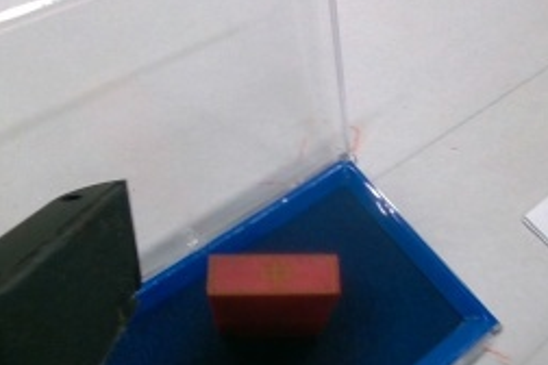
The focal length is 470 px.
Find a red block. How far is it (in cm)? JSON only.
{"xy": [275, 292], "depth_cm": 12.4}
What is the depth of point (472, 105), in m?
0.223
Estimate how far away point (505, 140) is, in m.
0.216
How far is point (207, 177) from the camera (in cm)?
19.1
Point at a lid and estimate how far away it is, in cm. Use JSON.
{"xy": [159, 87], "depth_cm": 20.7}
